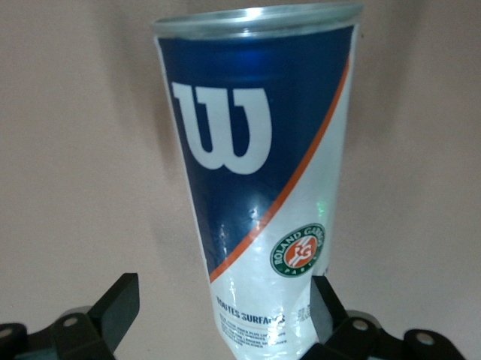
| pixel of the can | [259, 172] |
